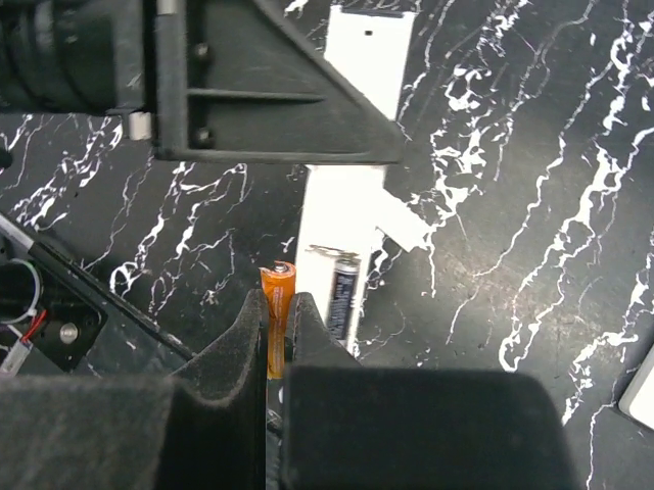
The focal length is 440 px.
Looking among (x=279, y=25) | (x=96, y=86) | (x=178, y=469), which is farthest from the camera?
(x=96, y=86)

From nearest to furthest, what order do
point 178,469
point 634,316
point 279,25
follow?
point 178,469 → point 279,25 → point 634,316

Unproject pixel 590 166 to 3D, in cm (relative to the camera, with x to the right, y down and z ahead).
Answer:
(21.1, -6.3, 36.4)

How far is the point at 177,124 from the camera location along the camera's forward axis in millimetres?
153

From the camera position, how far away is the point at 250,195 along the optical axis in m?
0.417

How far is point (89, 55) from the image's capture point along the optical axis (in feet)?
0.551

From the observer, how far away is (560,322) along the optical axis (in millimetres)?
350

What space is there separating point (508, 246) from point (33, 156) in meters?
0.496

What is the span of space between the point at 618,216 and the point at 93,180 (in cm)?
48.6

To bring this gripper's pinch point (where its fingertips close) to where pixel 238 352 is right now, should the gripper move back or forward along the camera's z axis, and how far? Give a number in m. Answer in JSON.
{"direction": "back", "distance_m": 0.058}

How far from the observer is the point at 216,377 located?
0.077 meters

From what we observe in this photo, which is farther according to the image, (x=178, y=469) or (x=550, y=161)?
(x=550, y=161)

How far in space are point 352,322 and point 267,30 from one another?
116mm

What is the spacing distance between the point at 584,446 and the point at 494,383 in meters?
0.376

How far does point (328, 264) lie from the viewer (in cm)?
17.9

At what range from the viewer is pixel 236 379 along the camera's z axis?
7.4 cm

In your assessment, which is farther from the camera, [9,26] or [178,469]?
[9,26]

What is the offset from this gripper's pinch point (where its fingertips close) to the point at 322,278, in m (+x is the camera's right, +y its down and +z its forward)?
(0.013, -0.006, 0.032)

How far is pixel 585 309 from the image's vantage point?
348 millimetres

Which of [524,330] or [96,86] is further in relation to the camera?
[524,330]

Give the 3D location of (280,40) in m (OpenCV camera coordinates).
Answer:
(-0.017, -0.074, 0.159)

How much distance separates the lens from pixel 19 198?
47.0 cm

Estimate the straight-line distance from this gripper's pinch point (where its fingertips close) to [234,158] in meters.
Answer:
0.055

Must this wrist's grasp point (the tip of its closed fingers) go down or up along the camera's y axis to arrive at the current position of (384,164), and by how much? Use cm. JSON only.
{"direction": "up", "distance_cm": 4.9}

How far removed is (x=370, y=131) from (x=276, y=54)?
0.044 metres

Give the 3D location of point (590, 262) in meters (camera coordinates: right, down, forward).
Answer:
(0.205, 0.014, 0.353)

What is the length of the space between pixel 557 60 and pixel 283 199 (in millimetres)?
263
